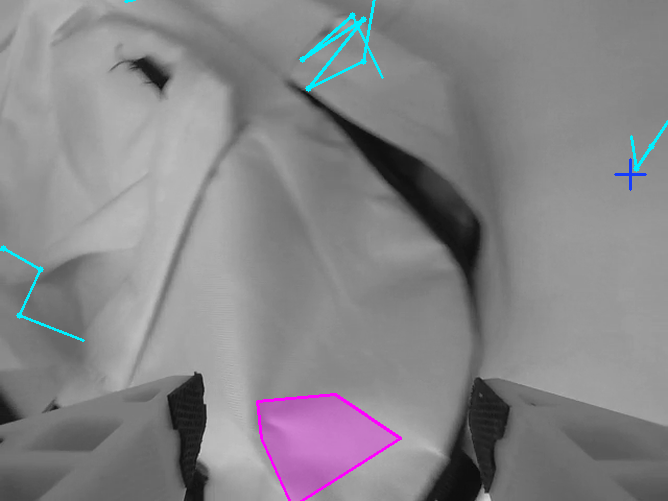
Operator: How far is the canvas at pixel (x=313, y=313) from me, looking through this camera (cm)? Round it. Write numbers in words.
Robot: nineteen centimetres
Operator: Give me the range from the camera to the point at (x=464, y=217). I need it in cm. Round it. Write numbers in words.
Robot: twenty centimetres
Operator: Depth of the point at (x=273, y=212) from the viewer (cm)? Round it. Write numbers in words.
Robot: twenty centimetres
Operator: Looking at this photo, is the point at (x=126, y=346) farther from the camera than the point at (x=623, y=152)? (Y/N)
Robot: Y
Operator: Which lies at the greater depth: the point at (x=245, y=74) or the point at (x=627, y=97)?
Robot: the point at (x=245, y=74)
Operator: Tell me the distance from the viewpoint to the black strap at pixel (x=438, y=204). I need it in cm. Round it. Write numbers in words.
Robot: twenty-one centimetres
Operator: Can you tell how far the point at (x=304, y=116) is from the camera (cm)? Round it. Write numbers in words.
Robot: twenty-two centimetres
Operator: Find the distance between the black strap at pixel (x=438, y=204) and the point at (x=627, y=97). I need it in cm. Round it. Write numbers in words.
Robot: ten centimetres
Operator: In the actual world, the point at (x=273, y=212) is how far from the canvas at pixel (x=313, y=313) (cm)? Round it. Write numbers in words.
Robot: five centimetres
